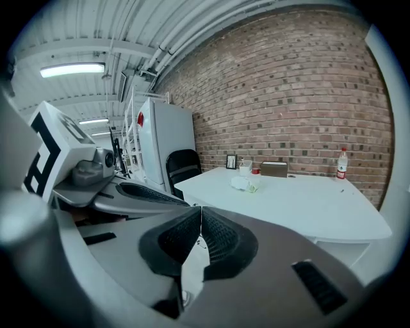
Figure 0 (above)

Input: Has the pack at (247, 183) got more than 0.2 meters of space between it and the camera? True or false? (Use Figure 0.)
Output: True.
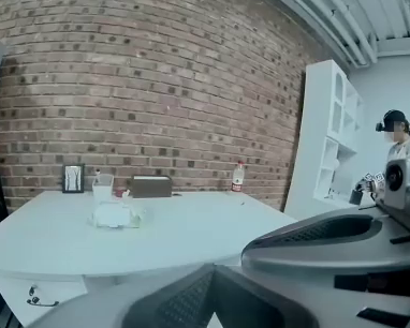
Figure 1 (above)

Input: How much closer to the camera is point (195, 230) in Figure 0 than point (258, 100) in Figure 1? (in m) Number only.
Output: 1.030
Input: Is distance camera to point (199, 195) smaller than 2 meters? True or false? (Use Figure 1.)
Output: True.
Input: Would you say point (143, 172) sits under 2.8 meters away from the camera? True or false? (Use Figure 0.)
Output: True.
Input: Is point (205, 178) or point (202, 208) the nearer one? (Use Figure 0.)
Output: point (202, 208)
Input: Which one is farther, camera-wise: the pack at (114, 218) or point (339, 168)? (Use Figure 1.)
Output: point (339, 168)
